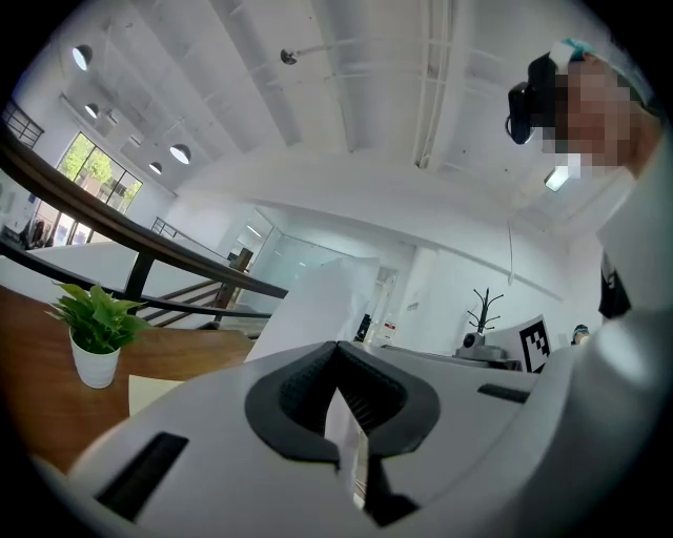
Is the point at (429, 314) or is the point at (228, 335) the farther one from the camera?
the point at (429, 314)
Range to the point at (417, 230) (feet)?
5.8 ft
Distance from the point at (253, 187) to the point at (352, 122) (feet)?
7.1 ft
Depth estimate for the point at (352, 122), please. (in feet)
6.8 ft
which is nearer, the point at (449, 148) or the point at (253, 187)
the point at (449, 148)
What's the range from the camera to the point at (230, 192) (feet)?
9.4 ft
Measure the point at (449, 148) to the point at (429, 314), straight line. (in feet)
7.4 ft
